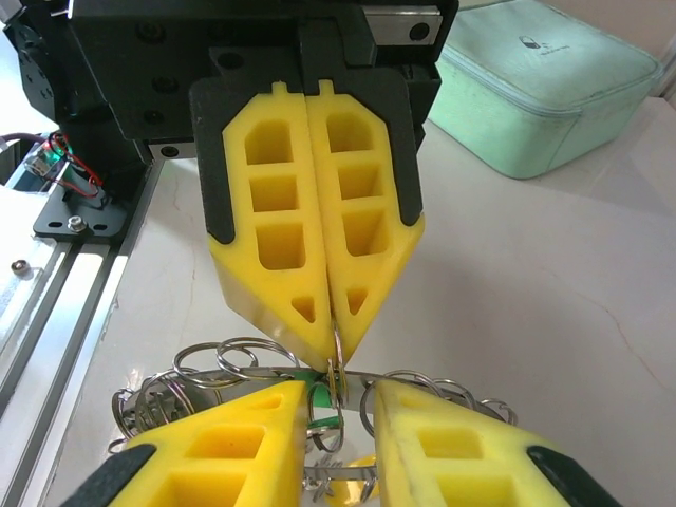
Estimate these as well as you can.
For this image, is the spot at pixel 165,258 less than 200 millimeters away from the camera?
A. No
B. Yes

A.

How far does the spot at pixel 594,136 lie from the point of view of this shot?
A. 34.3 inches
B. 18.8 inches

B.

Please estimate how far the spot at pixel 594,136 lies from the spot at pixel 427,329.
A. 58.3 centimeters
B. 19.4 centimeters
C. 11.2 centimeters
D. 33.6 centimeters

D.

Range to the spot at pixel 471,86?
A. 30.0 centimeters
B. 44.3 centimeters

B.

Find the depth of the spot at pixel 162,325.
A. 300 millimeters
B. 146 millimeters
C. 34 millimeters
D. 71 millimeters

A.

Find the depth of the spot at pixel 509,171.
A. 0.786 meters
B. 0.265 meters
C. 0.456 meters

C.

